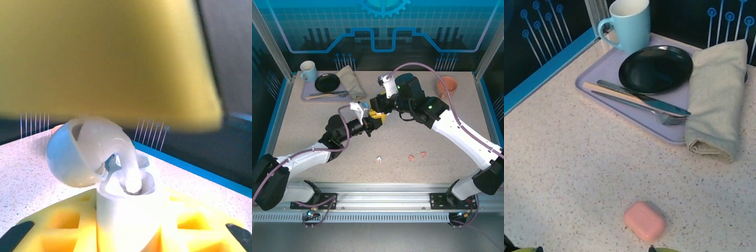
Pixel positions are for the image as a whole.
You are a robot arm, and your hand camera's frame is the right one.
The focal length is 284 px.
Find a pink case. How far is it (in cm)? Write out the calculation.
Position in the image: (645, 221)
Opposite edges: (629, 208), (659, 235)
Span in the image = √((659 − 629)² + (235 − 208)²) = 40 px
Physical span ≈ 5.7 cm
Depth = focal length × physical span / span in the image = 284 × 5.7 / 40 = 40.5 cm
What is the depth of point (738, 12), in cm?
50.4
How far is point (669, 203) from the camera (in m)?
0.436
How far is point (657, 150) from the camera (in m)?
0.496
